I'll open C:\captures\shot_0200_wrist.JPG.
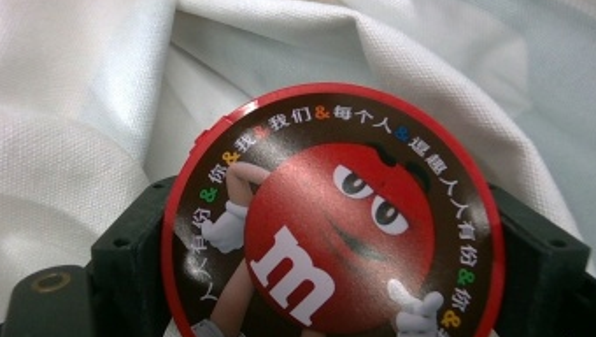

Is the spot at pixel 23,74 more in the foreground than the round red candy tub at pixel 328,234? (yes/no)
No

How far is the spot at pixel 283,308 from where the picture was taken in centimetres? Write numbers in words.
Seven centimetres

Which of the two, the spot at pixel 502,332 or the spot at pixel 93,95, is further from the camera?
The spot at pixel 93,95

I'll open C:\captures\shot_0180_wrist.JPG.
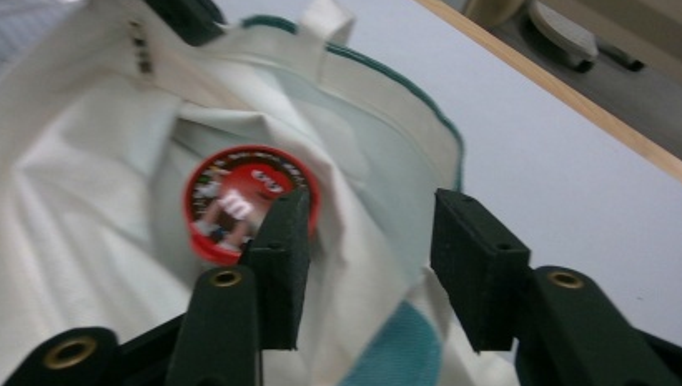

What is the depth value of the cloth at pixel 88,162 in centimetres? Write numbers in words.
Twenty centimetres

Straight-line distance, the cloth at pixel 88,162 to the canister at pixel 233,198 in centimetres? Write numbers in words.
Ten centimetres

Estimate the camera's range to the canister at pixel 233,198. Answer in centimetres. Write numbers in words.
Seventeen centimetres

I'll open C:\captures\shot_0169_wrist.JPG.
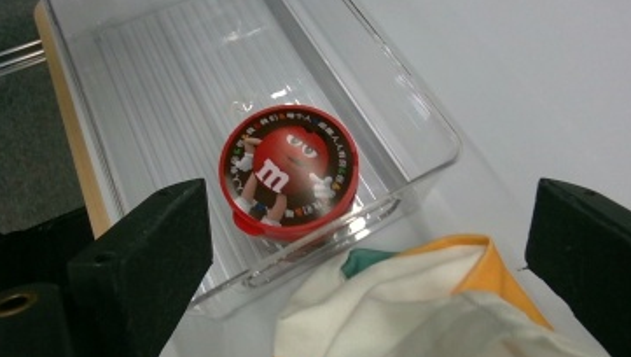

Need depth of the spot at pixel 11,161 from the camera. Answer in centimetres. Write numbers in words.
Ninety-seven centimetres

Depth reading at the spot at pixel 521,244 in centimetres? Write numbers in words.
Twenty-three centimetres

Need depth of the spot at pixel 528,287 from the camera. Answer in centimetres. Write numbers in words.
Twenty-two centimetres

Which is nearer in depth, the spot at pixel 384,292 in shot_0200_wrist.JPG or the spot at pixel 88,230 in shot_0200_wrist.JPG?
The spot at pixel 384,292 in shot_0200_wrist.JPG

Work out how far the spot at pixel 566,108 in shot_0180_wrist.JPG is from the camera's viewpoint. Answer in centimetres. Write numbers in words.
Thirty-nine centimetres

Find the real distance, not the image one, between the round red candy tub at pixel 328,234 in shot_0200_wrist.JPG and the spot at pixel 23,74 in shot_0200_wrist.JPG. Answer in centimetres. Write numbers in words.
Ten centimetres

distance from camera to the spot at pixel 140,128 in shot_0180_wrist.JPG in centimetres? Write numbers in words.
Twenty-three centimetres

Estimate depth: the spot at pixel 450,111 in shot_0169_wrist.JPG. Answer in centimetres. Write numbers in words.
Twenty-seven centimetres

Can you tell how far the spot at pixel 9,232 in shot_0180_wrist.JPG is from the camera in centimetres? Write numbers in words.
Eighteen centimetres

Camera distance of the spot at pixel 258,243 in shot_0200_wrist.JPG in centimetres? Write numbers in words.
Seven centimetres

